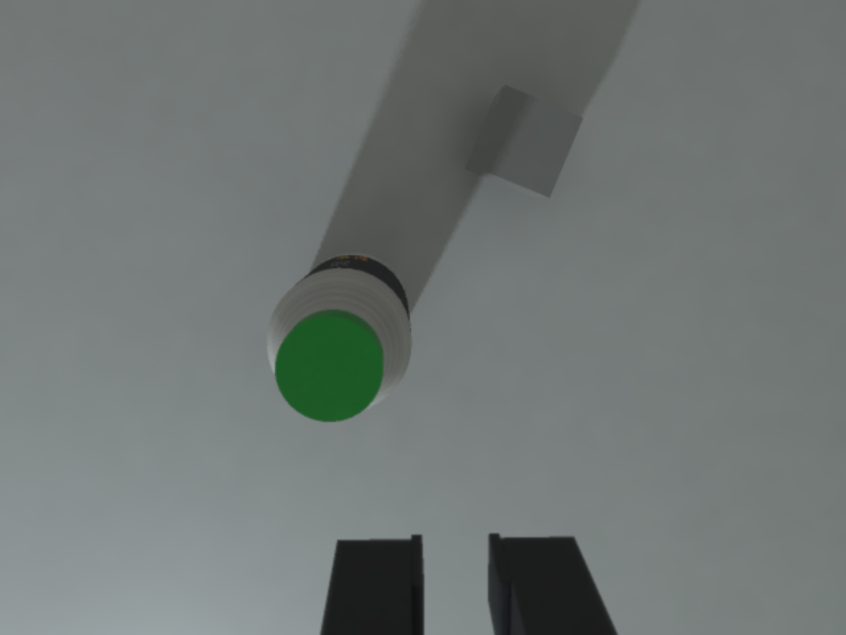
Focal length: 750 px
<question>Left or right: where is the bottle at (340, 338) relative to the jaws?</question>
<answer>left</answer>
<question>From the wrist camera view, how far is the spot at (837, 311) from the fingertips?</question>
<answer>around 286 mm</answer>
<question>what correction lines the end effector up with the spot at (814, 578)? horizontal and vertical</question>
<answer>187 mm to the right, 132 mm down</answer>
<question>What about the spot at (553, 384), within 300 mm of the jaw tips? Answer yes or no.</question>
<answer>yes</answer>
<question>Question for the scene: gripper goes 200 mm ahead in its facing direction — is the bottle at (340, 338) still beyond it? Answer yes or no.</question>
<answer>no</answer>
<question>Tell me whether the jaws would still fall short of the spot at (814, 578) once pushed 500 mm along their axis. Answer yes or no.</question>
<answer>no</answer>
